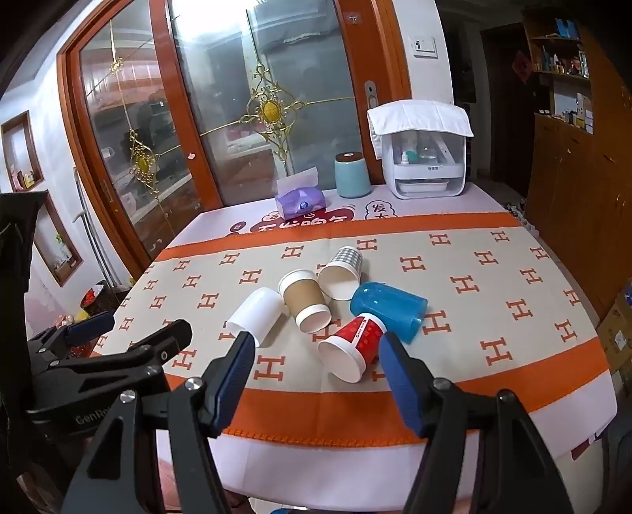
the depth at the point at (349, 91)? Around 0.647m.
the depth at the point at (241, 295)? Around 0.482m.
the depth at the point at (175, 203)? Around 1.020m.
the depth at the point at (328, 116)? Around 0.715m.
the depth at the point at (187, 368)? Around 0.357m.
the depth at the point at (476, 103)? Around 1.960m.
